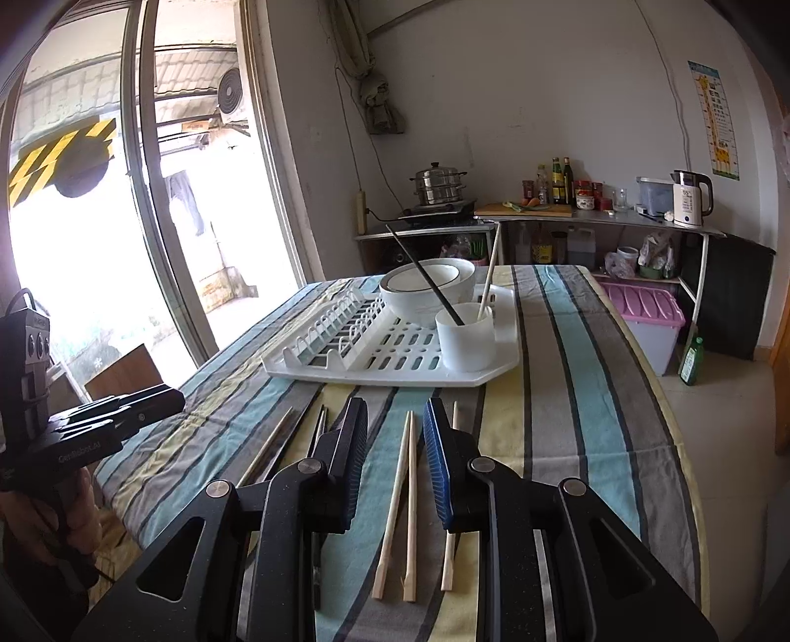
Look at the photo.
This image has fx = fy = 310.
The pink-lidded bin at x=651, y=313 should sit in the middle of the final image. Trimming is not allowed, only adding canvas: which side, right or left? Format: JSON
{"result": "right"}

As a diptych made by cutting this image in two, which panel omits the part of the pink-lidded bin at x=651, y=313, right or left? Format: JSON
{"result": "left"}

